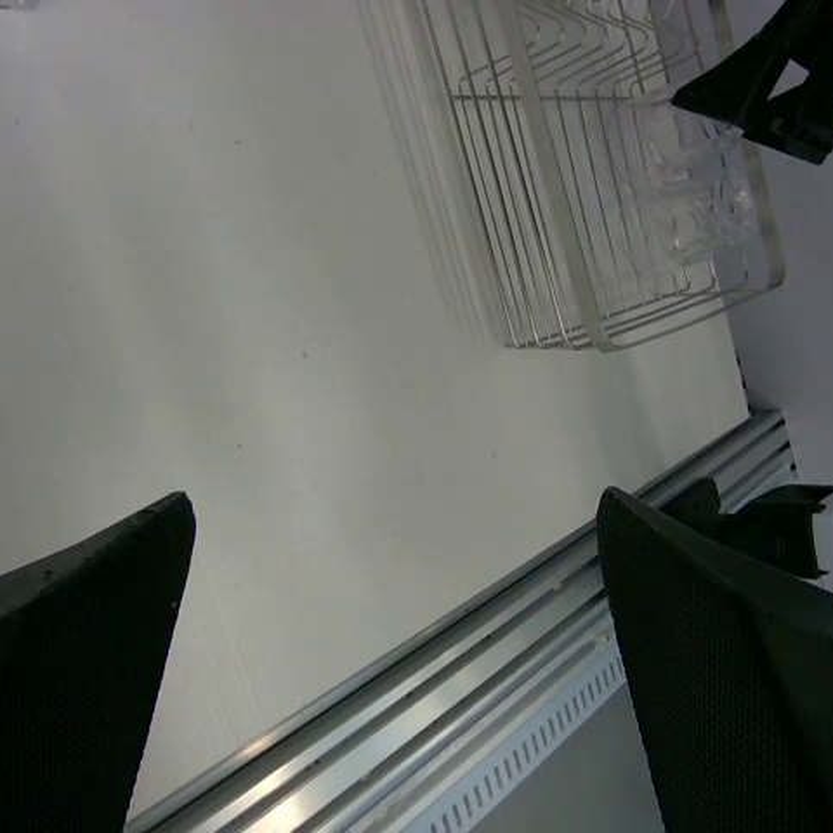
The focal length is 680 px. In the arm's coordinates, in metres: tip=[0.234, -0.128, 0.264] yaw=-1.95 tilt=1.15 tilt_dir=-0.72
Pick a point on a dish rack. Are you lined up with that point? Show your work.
Dish rack: pixel (550, 151)
Where the gripper would land if lowered vertically: (103, 517)
Offset right in the image ≈ 0.232 m
Offset up in the image ≈ 0.231 m
Image right, in the arm's axes = (cos(yaw), sin(yaw)) = (cos(-1.95), sin(-1.95)) = (-0.370, -0.929)
Image up, in the arm's axes = (-sin(yaw), cos(yaw)) = (0.929, -0.370)
Move = offset right × image right + offset up × image up = 0.232 × (-0.370, -0.929) + 0.231 × (0.929, -0.370) = (0.129, -0.301) m
Goal = tip + move = (0.234, -0.128) + (0.129, -0.301) = (0.363, -0.429) m
Length of the move = √(0.129² + (-0.301)²) = 0.327 m
Lined up (within 0.02 m)? 0.327 ≥ 0.02, so no
